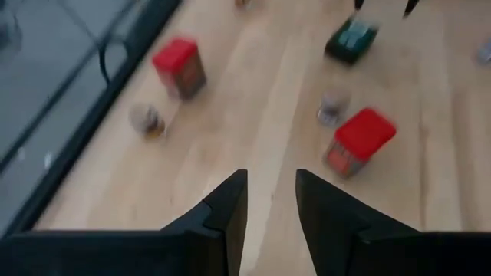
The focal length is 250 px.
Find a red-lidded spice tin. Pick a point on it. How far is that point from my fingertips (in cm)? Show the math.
Where the fingertips would meet: pixel (270, 183), depth ~ 11.0 cm
Red-lidded spice tin: pixel (367, 131), depth ~ 28.6 cm
Forward = object depth - fingertip depth = 28.6 - 11.0 = 17.6 cm
Right of the fingertips ~ 12.8 cm
Down from the fingertips ~ -2.9 cm
Total distance = sqrt(forward**2 + right**2 + down**2) = sqrt(17.6**2 + 12.8**2 + (-2.9)**2) = 22.0 cm
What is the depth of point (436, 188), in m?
0.330
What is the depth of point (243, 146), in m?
0.375
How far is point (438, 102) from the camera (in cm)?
39.5
